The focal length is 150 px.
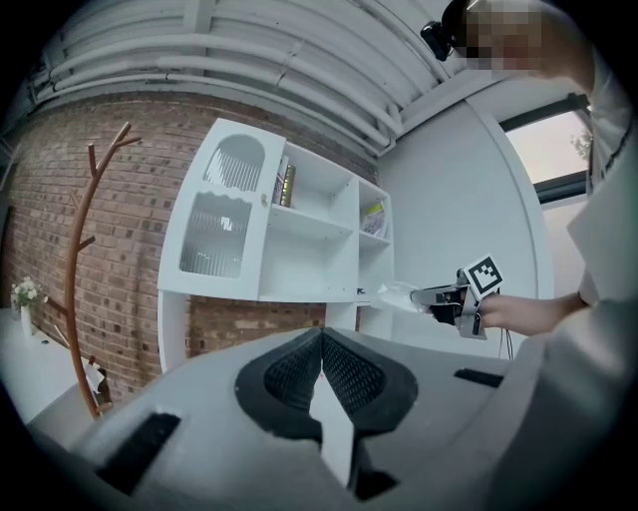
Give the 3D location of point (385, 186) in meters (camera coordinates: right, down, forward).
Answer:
(0.646, -0.672, 1.322)

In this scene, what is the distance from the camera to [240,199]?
0.432 m

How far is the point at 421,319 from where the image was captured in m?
0.857

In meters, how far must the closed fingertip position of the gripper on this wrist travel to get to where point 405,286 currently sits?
0.289

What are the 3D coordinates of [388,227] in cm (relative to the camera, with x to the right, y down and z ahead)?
(40.9, -16.5, 83.5)

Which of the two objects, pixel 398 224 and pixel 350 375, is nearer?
pixel 350 375

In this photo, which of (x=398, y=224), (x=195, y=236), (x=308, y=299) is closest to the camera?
(x=195, y=236)

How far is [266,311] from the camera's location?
73.5cm

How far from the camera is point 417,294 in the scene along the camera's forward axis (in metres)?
0.294

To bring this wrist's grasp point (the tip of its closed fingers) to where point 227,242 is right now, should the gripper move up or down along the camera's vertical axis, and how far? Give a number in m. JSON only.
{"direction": "up", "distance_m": 0.092}

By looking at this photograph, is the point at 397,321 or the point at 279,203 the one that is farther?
the point at 397,321

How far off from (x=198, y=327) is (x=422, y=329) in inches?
51.12

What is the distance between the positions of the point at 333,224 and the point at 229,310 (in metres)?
0.639

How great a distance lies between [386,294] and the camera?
0.328 metres

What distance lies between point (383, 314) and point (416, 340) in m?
0.398

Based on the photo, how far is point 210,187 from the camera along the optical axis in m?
0.387

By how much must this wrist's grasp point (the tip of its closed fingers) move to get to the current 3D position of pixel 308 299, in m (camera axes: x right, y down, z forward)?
(-0.045, 0.108, 0.415)

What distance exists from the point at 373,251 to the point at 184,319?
1.090m

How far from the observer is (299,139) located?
0.975 metres

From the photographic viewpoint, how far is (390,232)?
831 mm

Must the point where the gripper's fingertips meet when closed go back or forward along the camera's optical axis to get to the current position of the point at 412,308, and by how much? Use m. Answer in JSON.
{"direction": "forward", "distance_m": 0.187}

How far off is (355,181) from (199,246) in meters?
0.749

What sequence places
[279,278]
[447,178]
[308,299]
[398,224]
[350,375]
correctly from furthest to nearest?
[398,224] > [447,178] > [279,278] > [308,299] > [350,375]

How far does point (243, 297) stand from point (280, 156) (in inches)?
20.82

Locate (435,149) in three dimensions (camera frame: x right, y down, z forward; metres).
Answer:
(0.926, -0.845, 0.873)

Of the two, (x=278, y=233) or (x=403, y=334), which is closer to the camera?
(x=278, y=233)

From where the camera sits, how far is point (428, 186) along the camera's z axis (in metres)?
0.937
